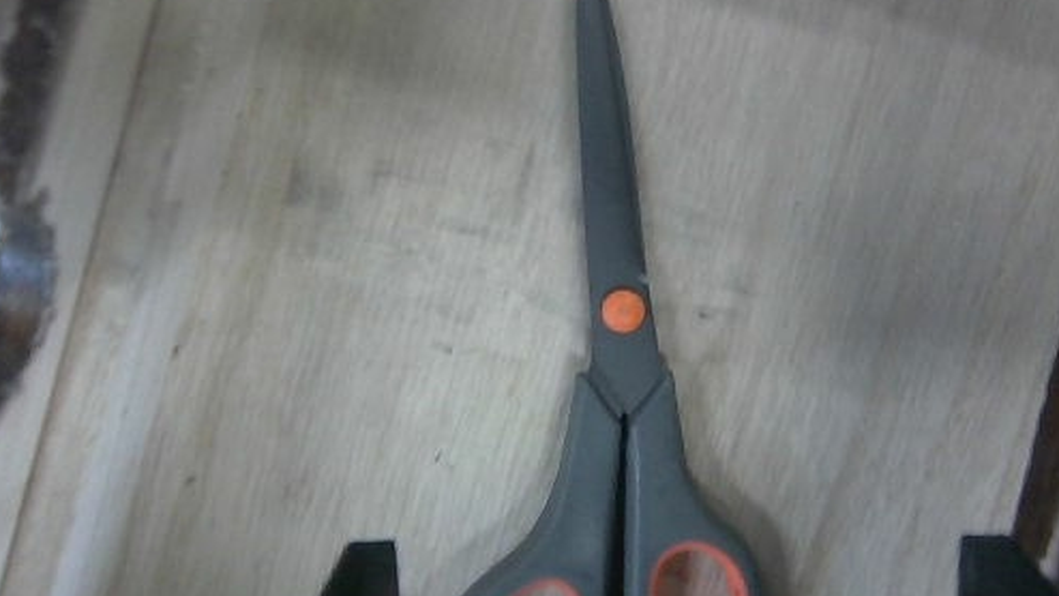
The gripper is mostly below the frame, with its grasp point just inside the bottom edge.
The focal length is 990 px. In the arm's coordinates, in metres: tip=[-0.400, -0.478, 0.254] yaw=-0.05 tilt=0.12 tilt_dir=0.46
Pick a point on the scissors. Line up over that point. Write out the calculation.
Scissors: at (624, 513)
Spot straight below the gripper: (604, 417)
Error right in the picture ≈ 0.005 m
Error up in the picture ≈ -0.026 m
Picture right, in the arm's axes = (cos(yaw), sin(yaw)) = (cos(-0.05), sin(-0.05)) = (0.999, -0.050)
Picture up, in the arm's axes = (-sin(yaw), cos(yaw)) = (0.050, 0.999)
Move = error right * picture right + error up * picture up = 0.005 * (0.999, -0.050) + (-0.026) * (0.050, 0.999) = (0.004, -0.026) m
Goal = tip + move = (-0.400, -0.478) + (0.004, -0.026) = (-0.396, -0.504) m
Length of the move = sqrt(0.004^2 + (-0.026)^2) = 0.026 m
Lined up already (within 0.02 m)? 0.026 >= 0.02, so no
